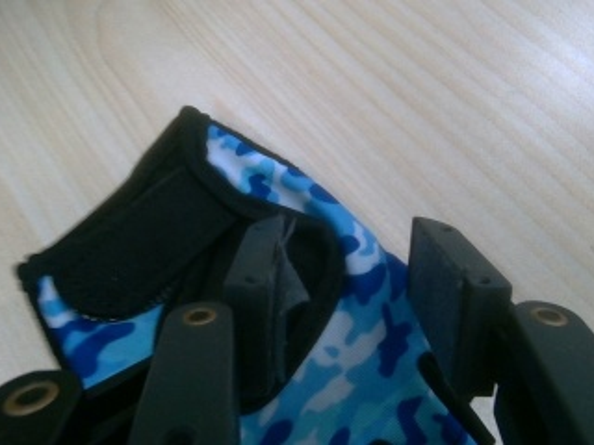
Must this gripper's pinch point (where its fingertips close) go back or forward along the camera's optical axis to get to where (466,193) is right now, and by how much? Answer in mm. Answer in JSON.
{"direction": "forward", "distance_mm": 19}

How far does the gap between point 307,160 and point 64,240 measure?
79 millimetres

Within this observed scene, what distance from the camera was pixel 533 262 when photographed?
12.3 centimetres

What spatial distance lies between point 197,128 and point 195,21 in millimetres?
53

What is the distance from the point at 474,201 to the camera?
5.12 inches

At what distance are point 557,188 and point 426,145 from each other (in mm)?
46

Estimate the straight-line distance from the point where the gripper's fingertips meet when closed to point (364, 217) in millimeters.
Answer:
20

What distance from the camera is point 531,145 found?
5.40 inches

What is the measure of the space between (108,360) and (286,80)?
107 mm

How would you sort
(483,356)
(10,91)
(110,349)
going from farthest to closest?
(10,91) → (110,349) → (483,356)

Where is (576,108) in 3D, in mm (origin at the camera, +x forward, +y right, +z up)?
(143, 102, 42)

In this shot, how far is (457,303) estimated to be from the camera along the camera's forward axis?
72 mm

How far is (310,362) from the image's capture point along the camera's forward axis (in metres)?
0.09

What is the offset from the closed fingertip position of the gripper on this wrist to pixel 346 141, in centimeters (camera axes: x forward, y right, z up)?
(2.6, 0.4, 3.4)

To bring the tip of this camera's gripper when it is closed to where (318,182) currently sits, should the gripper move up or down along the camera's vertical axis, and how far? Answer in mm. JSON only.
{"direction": "up", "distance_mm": 20}

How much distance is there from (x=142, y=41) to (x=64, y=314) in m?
0.10

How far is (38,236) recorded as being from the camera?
126 millimetres

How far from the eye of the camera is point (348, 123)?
140mm

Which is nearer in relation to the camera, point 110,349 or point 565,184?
point 110,349

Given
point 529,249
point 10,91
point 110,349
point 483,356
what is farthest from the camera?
point 10,91

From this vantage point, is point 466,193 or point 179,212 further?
point 466,193

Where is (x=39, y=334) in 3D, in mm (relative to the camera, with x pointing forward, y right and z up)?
(116, -73, -32)

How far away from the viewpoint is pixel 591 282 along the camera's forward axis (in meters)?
0.12

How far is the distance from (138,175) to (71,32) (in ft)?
0.23

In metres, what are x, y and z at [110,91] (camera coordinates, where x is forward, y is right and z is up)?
(0.145, -0.066, 0.047)

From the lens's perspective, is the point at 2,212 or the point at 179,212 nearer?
the point at 179,212

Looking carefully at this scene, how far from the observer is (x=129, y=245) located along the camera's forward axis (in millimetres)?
100
